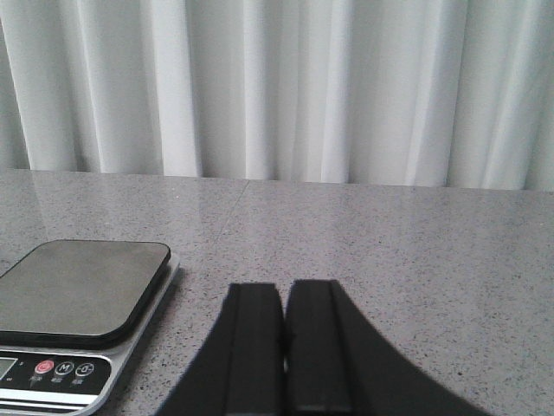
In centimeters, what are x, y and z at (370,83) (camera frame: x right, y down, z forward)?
(15.2, -18.1, 68.0)

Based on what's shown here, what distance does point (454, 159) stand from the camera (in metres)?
0.703

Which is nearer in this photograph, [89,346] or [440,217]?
[89,346]

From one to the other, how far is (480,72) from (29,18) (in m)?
0.711

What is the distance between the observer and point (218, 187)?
692 mm

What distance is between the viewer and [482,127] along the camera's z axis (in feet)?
2.207

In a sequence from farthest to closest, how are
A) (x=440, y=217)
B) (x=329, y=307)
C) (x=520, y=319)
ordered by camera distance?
1. (x=440, y=217)
2. (x=520, y=319)
3. (x=329, y=307)

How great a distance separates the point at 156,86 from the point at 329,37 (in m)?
0.295

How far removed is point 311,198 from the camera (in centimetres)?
65.0

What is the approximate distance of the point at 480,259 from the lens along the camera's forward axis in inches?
18.92

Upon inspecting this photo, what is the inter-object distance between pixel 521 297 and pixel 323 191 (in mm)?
326

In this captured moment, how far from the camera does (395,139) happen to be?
2.307ft

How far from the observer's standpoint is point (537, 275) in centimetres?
45.0

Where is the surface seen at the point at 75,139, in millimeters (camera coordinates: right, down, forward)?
(-362, -107, 782)

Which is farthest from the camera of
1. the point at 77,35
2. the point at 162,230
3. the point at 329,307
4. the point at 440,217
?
the point at 77,35

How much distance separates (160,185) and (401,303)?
1.463 ft

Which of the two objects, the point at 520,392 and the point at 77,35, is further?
the point at 77,35

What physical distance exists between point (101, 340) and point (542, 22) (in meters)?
0.669

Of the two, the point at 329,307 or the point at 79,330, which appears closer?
the point at 329,307

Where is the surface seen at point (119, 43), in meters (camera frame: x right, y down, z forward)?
(-0.251, -0.249, 0.694)

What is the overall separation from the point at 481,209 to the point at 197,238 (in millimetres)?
400

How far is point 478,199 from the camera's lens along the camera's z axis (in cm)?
64.5

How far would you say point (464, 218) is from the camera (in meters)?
0.582
